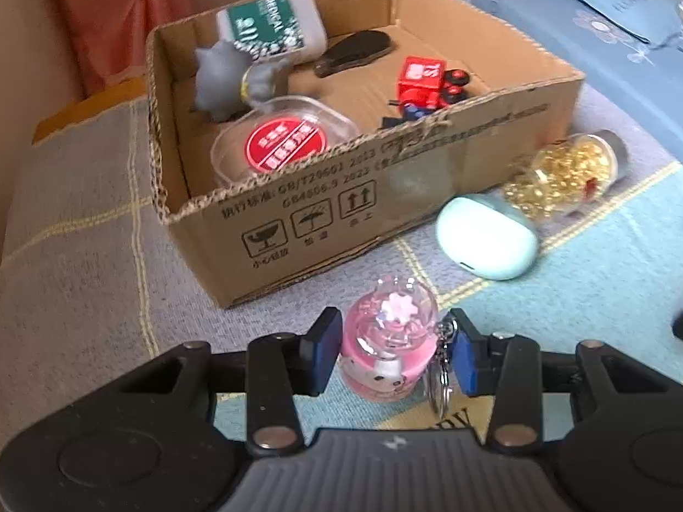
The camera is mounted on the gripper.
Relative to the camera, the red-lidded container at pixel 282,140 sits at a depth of 20.9 centimeters.
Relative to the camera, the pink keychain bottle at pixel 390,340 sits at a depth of 12.8 centimeters.
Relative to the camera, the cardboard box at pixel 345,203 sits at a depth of 19.4 centimeters.
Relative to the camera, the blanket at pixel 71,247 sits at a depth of 21.4 centimeters.
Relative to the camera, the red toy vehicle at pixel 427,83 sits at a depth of 26.5 centimeters.
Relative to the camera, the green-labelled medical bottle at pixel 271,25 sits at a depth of 29.6 centimeters.
